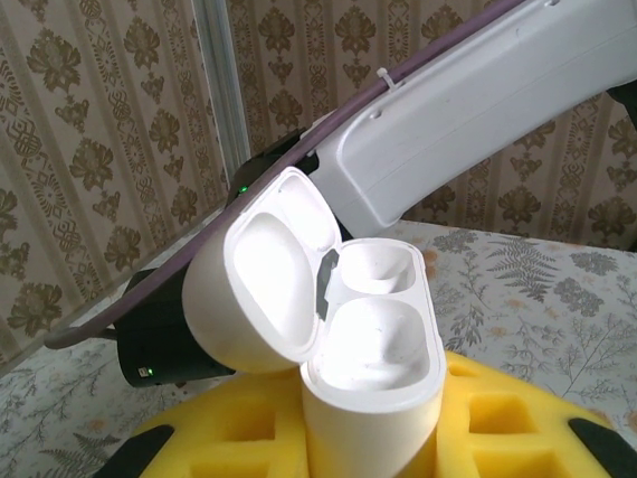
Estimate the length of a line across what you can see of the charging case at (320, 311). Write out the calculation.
Real size ≈ 4.2 cm
Endpoints: (239, 216), (428, 436)
Apparent size = √((428 - 239)² + (436 - 216)²) = 290 px
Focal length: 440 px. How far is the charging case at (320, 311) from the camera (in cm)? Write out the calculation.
Distance from the camera = focal length × real size / apparent size = 440 × 4.2 / 290 = 6.4 cm
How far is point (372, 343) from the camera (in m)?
0.071
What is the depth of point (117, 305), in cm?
23.1
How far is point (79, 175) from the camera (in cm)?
57.4
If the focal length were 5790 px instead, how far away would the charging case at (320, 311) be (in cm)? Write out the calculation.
Distance from the camera = focal length × real size / apparent size = 5790 × 4.2 / 290 = 83.9 cm
